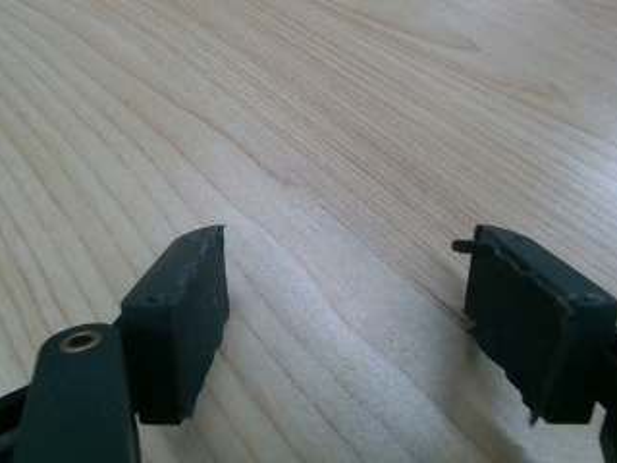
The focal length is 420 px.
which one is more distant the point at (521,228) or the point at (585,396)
The point at (521,228).

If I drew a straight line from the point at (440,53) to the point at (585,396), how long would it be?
13.0 cm.

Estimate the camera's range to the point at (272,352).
10.2 cm.

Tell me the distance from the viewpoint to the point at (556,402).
6.7 cm.

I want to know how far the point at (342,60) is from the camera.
15.6 cm.

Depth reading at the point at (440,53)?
15.7 cm.

